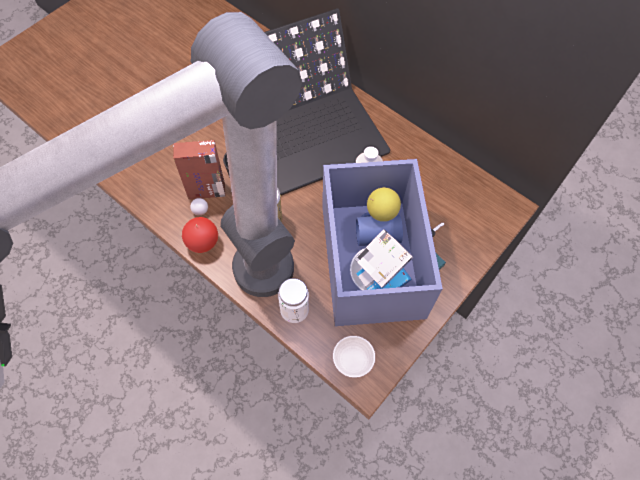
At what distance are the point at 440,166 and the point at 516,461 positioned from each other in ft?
3.646

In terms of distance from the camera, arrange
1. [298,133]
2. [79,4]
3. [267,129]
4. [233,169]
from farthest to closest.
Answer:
[79,4]
[298,133]
[233,169]
[267,129]

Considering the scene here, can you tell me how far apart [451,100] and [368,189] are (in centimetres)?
31.3

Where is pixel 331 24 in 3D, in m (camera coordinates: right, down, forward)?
(0.028, -0.528, 1.423)

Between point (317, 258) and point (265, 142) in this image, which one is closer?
point (265, 142)

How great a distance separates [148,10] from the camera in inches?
65.84

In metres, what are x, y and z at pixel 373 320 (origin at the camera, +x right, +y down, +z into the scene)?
(0.113, 0.171, 1.232)

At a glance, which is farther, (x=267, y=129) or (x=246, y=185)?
(x=246, y=185)

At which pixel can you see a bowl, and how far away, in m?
(354, 356), 1.211 m

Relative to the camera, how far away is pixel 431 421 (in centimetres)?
199.9

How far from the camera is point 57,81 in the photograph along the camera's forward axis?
5.075 ft

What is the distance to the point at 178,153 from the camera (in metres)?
1.239

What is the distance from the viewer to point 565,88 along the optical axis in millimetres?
1149

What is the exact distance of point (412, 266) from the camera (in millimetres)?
1309

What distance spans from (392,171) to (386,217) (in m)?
0.101

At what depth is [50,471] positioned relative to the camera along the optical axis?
1910 millimetres

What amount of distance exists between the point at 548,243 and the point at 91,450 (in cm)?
185.1

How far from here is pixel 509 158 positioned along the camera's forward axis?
55.06 inches

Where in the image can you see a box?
[199,169]
